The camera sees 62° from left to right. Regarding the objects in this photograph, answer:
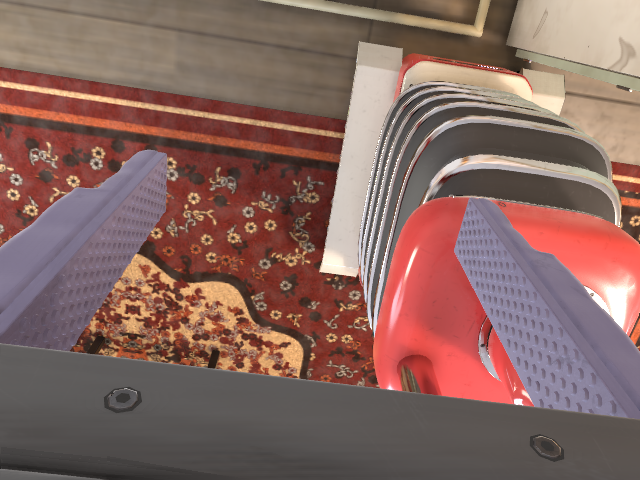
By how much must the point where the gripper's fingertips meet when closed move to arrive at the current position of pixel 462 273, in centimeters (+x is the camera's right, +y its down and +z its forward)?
(18.2, 5.7, 46.3)

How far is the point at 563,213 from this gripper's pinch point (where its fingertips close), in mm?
594

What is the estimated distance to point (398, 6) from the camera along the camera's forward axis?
131.1 cm

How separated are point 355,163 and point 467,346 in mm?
693

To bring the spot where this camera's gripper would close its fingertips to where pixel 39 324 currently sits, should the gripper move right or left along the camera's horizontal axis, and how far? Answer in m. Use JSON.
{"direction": "left", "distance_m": 0.056}

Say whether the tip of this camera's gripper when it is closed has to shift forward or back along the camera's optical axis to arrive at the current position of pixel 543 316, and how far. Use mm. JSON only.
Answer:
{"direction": "back", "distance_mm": 72}

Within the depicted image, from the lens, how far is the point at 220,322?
168.5 cm

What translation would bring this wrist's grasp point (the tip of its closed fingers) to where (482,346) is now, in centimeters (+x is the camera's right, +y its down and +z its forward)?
(22.0, 15.7, 50.3)

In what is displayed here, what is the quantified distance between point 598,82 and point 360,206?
709mm

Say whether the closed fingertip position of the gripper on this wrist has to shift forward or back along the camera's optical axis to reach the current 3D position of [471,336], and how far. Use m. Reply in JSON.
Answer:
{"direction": "forward", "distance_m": 0.500}

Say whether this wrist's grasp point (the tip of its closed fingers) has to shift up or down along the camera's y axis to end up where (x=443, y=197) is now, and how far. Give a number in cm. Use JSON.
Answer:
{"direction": "up", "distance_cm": 4.4}

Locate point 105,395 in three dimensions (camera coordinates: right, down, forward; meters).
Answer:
(-0.028, 0.021, 0.070)

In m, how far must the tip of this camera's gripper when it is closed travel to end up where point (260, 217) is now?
1.341

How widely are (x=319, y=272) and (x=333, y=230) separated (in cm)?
26.0

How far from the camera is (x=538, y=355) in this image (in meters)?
0.136

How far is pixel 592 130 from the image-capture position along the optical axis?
144.2 cm

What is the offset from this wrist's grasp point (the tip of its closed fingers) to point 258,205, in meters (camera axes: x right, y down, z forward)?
(-0.176, -0.085, 1.313)

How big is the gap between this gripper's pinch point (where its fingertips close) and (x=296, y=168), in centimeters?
128.4

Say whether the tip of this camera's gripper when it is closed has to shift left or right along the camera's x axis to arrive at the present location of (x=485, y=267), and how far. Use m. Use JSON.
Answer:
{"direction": "right", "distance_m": 0.058}

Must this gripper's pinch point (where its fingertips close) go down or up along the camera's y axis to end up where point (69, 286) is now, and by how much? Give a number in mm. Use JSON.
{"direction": "down", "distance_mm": 25}
